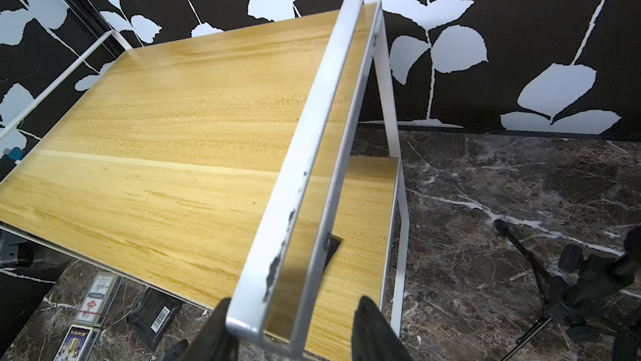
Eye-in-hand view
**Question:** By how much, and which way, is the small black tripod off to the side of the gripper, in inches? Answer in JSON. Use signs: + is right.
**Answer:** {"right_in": 10.1}

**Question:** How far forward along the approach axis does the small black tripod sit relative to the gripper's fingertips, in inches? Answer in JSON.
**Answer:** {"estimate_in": 4.4}

